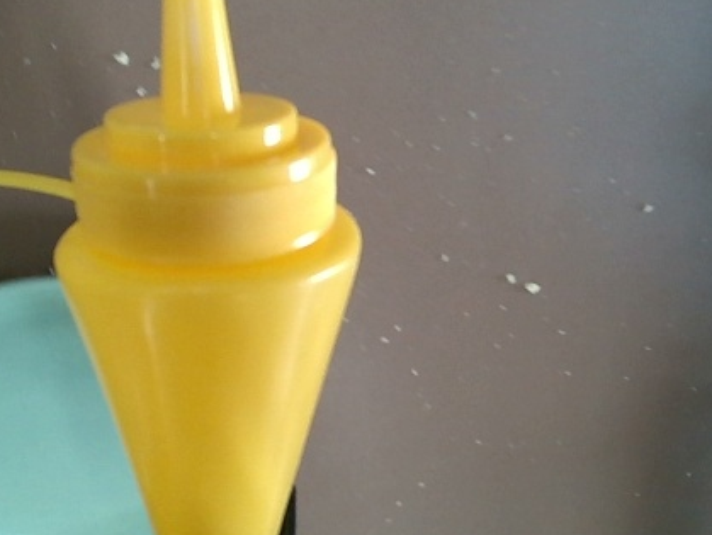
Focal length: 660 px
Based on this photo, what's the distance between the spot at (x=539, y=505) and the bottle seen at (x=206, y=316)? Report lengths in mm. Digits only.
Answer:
476
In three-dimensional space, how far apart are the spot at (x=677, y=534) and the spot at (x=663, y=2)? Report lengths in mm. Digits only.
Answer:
464
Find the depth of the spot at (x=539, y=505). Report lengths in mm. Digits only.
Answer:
498
